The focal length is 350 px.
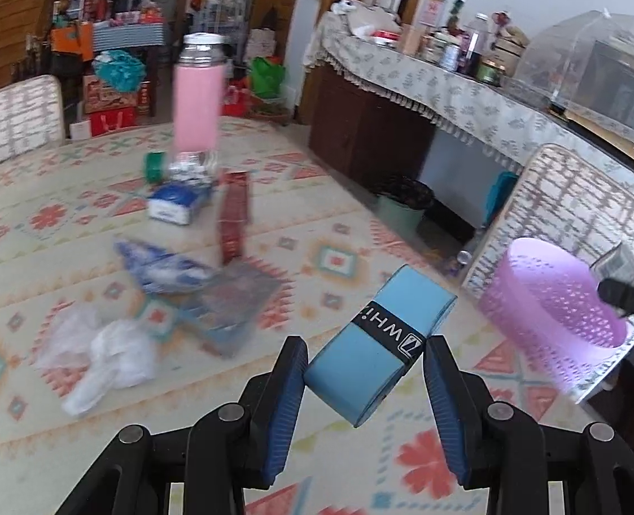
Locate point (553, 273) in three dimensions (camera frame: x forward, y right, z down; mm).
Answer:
(445, 362, 26)

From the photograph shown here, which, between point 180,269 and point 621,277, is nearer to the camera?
point 621,277

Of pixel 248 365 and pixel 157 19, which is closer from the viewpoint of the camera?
pixel 248 365

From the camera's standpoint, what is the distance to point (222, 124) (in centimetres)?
60.9

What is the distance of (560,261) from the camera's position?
1.419ft

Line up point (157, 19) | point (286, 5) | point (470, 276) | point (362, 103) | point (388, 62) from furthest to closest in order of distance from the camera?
point (286, 5) → point (157, 19) → point (362, 103) → point (388, 62) → point (470, 276)

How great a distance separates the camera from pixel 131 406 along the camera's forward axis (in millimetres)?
208

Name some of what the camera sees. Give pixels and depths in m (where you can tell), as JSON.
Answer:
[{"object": "patterned tablecloth", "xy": [30, 230]}, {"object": "light blue wrapped roll", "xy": [380, 343], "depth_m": 0.112}, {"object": "crumpled clear plastic bag", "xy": [97, 354]}, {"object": "greyish flat packet", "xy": [233, 301], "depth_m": 0.276}, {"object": "pink-sleeved bottle", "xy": [197, 106], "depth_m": 0.421}, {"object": "dark red box", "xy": [234, 219], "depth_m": 0.296}]

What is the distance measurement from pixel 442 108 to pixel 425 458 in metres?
1.123

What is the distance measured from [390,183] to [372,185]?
144mm

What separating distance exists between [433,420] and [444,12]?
75.96 inches

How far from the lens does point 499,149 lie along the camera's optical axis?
3.011 feet

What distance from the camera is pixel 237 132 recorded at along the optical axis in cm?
58.2

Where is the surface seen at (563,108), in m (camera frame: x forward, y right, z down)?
(0.761, 0.707, -0.448)

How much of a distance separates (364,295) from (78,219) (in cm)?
34.8

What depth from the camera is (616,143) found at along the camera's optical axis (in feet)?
2.120

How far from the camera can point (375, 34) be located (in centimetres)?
127.8

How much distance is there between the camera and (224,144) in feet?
1.771
